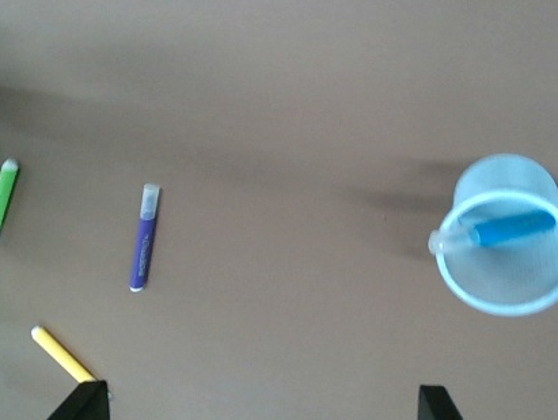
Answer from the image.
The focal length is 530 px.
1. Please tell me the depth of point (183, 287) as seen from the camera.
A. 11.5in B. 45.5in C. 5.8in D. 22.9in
D
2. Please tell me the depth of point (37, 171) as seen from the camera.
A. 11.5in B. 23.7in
B
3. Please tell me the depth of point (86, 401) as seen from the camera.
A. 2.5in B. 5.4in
B
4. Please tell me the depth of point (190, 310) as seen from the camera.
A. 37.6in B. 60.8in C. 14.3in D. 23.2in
D
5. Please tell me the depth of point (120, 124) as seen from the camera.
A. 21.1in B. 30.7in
A
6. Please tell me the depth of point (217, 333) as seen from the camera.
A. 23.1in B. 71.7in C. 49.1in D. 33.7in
A
